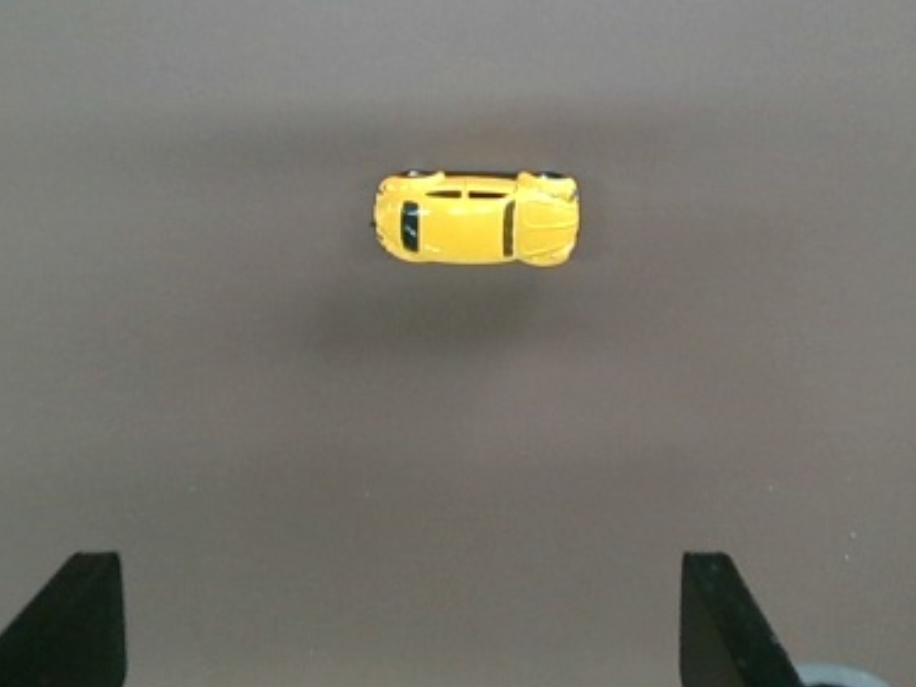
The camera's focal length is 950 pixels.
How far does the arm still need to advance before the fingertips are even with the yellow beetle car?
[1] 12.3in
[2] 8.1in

1

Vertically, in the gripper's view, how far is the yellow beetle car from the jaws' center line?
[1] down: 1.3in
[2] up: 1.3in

2

